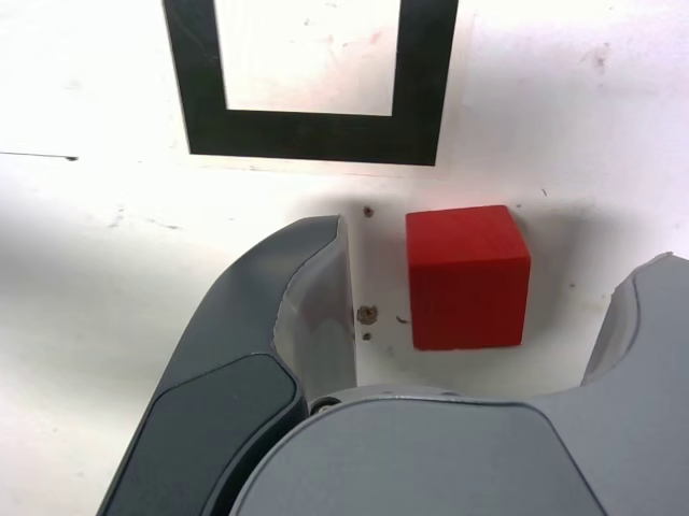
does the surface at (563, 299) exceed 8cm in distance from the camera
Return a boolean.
true

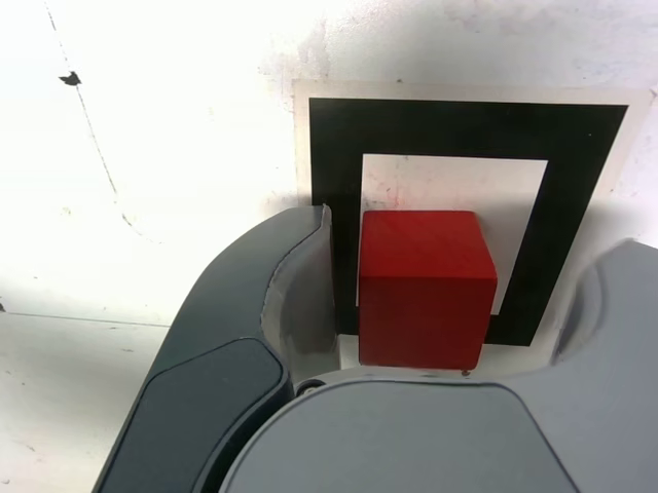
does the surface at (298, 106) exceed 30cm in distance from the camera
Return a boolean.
false

